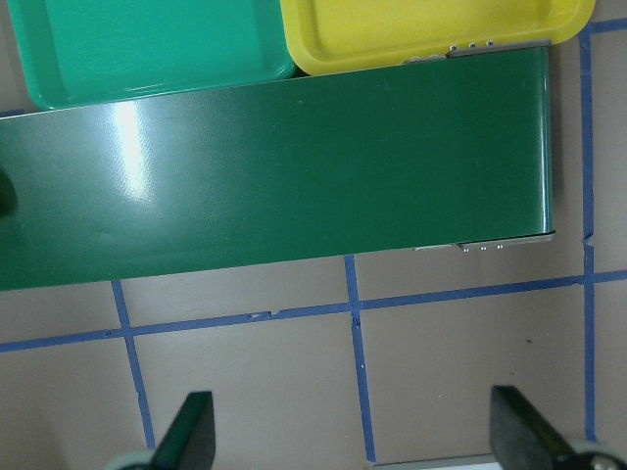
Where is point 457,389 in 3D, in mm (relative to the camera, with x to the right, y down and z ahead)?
(153, 167, 494)

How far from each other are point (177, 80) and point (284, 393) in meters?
0.343

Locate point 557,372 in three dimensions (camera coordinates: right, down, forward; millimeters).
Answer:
(259, 147, 486)

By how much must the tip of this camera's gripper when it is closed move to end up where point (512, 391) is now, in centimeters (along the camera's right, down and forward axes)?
(4.9, -1.0, -2.1)

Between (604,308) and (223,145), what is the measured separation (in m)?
0.415

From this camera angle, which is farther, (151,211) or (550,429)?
(151,211)

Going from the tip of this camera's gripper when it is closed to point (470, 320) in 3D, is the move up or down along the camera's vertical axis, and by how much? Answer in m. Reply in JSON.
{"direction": "down", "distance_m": 0.032}

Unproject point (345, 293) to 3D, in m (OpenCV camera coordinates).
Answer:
(0.031, 0.061, 0.476)

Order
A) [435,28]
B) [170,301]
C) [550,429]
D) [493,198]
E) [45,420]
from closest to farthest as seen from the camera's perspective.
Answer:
[550,429], [493,198], [435,28], [170,301], [45,420]

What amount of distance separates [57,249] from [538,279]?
0.460 metres

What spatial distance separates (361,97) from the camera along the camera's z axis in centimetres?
36.7

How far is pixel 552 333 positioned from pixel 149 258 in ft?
1.343

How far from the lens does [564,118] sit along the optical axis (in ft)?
1.416

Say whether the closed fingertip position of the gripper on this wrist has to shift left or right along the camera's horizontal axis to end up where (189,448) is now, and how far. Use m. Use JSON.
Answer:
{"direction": "left", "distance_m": 0.044}

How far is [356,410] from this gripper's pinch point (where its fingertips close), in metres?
0.371

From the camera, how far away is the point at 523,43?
0.354 meters

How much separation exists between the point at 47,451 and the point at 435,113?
56.6 cm

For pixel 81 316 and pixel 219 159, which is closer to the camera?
pixel 219 159

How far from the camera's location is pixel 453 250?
0.462 meters

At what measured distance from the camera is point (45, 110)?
42.2 centimetres

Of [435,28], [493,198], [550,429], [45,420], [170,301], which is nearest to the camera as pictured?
[550,429]

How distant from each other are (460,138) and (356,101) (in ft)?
0.297

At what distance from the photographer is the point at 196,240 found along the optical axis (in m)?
0.394

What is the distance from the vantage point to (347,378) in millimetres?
496

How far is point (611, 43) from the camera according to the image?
416mm

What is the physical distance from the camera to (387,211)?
15.10 inches

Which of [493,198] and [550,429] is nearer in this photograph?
[550,429]
